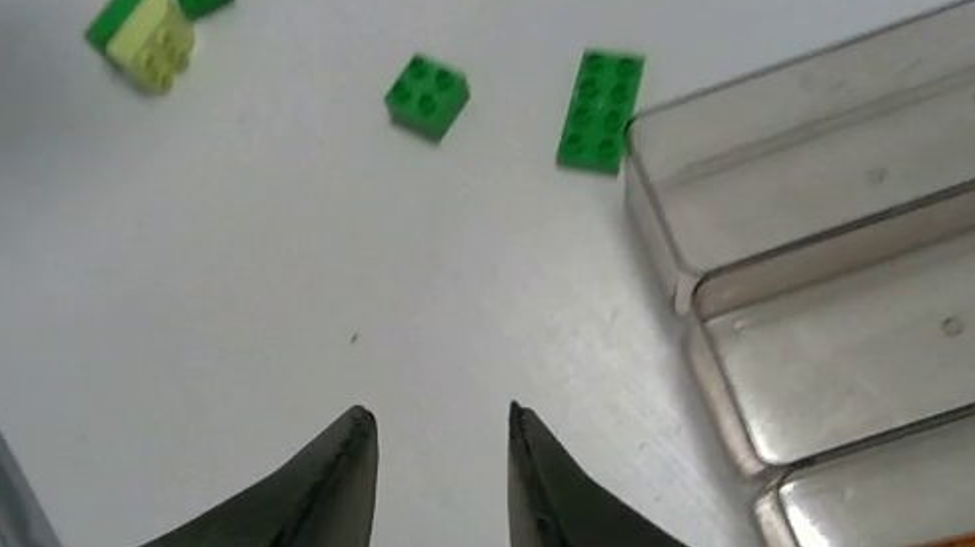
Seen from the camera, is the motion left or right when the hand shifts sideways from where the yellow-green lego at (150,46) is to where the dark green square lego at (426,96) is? right
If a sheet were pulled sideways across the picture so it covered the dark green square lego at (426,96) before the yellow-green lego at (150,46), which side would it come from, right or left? right
